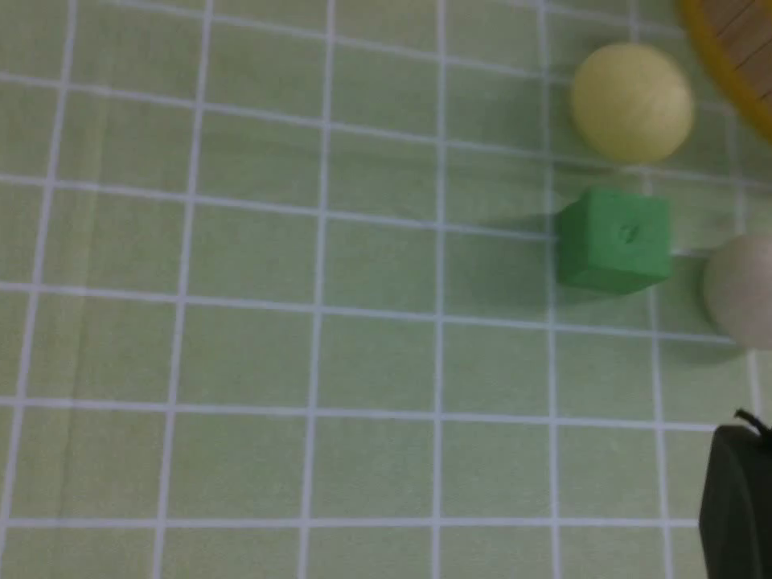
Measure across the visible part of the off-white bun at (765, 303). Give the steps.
Real size ≈ 5.4 cm
Endpoints: (765, 236), (765, 350)
Apparent size = 350 - 236 = 114 px
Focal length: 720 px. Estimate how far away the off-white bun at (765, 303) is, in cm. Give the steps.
Distance from the camera = focal length · real size / apparent size = 720 · 5.4 / 114 = 34.1 cm
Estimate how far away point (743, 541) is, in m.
0.09
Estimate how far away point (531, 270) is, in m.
0.33
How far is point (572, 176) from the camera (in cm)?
34.7
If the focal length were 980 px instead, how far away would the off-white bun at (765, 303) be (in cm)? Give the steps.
Distance from the camera = focal length · real size / apparent size = 980 · 5.4 / 114 = 46.4 cm
